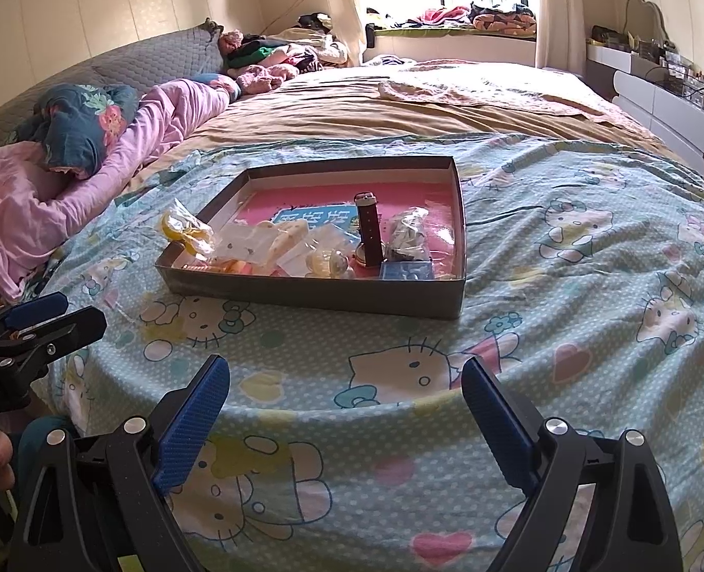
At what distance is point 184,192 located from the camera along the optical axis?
0.533 metres

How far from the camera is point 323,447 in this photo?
17.0 cm

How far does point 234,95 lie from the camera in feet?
4.222

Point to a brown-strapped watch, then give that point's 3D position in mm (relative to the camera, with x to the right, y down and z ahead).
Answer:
(368,233), at (13, -41, 245)

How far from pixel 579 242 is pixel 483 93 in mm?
719

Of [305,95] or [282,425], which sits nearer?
[282,425]

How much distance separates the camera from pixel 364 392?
202 millimetres

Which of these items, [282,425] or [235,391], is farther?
[235,391]

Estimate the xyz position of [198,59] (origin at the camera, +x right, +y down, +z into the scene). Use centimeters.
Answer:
(-100.2, -147.6, 148.6)

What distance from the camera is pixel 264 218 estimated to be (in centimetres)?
38.9

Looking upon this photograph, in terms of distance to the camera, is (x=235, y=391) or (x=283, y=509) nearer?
(x=283, y=509)

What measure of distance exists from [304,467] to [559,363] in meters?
0.176

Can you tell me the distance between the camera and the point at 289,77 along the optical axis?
4.912 ft

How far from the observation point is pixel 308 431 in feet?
0.553

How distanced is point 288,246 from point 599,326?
0.286 metres

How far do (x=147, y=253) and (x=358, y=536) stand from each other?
41.3 cm

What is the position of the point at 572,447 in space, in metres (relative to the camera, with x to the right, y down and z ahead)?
(0.057, 0.042, 0.059)

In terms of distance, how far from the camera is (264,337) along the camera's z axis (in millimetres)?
251
